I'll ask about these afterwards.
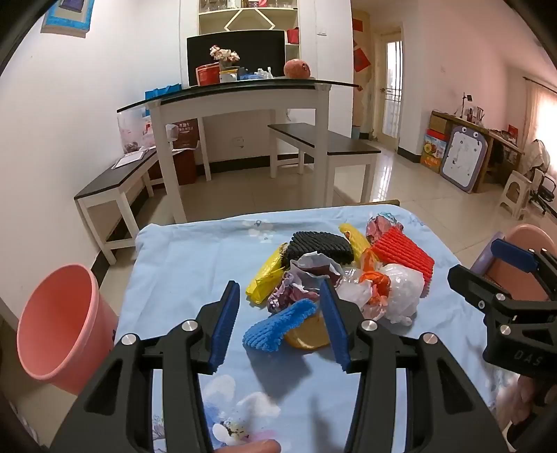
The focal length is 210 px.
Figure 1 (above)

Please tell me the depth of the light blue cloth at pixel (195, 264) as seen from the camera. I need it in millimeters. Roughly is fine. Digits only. 297
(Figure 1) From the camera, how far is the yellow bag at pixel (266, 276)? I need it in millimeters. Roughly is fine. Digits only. 251
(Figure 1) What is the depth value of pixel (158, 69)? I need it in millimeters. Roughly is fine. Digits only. 1220
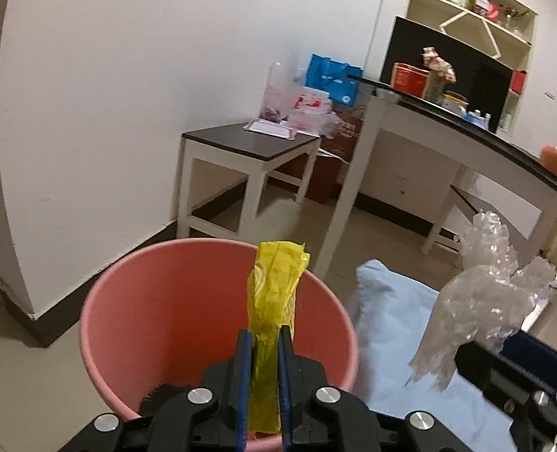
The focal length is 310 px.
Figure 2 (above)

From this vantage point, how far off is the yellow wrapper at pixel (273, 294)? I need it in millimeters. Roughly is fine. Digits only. 132
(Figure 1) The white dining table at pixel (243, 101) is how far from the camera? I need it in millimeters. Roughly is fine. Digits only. 632
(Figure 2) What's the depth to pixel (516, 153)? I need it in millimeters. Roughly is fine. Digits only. 568
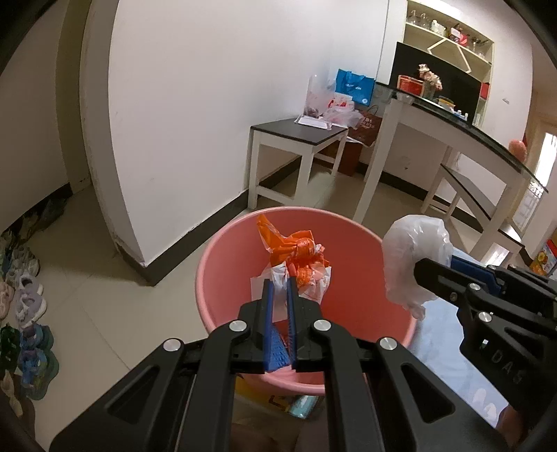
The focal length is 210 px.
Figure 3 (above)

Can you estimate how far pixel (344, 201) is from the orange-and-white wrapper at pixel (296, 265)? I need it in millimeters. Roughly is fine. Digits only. 1366
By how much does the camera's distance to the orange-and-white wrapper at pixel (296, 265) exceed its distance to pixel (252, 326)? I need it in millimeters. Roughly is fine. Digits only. 54
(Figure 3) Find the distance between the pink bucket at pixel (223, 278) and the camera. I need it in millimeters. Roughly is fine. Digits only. 227
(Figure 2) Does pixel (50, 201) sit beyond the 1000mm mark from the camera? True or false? False.
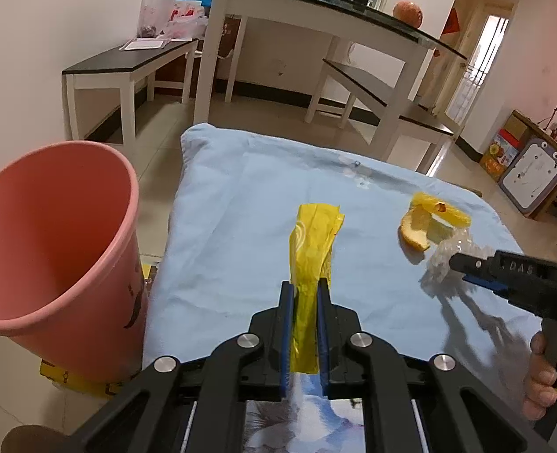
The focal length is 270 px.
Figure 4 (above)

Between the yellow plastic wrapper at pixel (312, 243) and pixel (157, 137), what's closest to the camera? yellow plastic wrapper at pixel (312, 243)
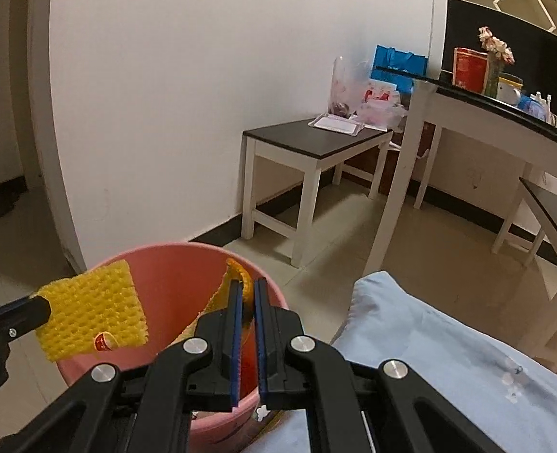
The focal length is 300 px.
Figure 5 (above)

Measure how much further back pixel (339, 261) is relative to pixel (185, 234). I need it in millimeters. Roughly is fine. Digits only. 222
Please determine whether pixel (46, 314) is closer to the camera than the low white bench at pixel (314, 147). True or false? True.
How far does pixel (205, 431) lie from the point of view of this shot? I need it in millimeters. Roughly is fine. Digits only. 167
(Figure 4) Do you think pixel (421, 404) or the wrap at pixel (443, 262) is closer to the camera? pixel (421, 404)
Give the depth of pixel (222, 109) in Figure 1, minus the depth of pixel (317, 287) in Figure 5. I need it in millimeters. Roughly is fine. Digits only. -427
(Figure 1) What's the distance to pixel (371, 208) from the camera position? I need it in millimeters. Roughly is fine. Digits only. 393
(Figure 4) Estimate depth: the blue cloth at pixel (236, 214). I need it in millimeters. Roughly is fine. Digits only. 258
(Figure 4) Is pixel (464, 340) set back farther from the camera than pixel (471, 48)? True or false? False.
